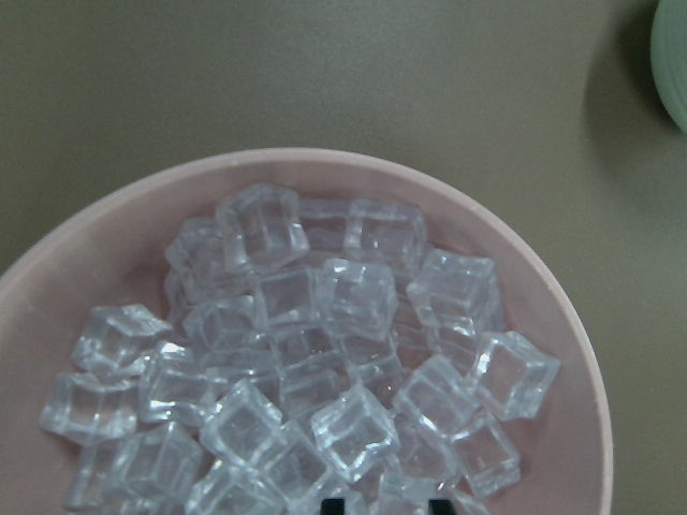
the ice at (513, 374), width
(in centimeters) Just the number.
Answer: 2.7
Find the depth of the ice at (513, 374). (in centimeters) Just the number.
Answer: 18.4
